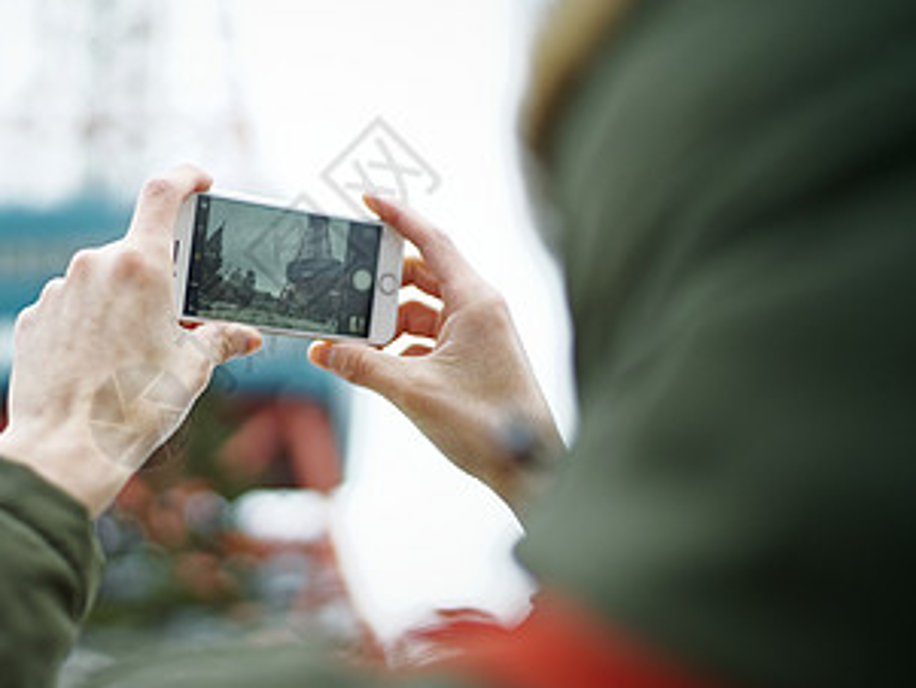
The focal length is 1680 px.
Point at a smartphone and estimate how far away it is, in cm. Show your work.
Location: (287, 269)
Endpoints: (174, 248), (397, 290)
Apparent size = sqrt((397 - 174)^2 + (290 - 248)^2) = 227 px
Physical size ≈ 13.5 cm
Distance = focal length * physical size / apparent size = 1680 * 13.5 / 227 = 99.9 cm
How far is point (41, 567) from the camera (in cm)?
64.9
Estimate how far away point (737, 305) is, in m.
0.494
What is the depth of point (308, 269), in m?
1.006
